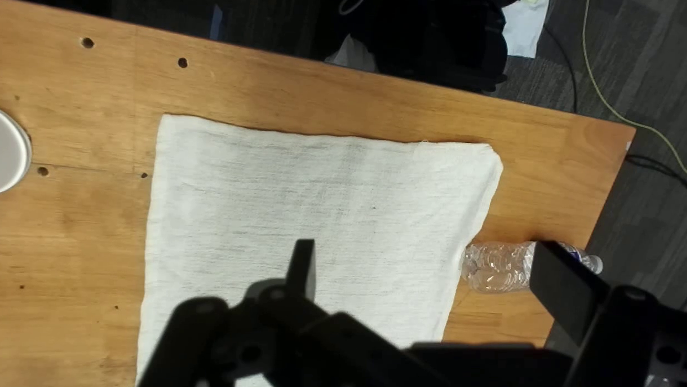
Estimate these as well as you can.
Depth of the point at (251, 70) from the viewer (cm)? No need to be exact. About 41 centimeters
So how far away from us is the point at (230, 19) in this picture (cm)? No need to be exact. About 117 centimeters
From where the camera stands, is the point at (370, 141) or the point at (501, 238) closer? The point at (370, 141)
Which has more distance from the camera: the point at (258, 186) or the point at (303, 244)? The point at (258, 186)
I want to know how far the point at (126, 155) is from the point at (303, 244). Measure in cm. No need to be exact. About 34 centimeters
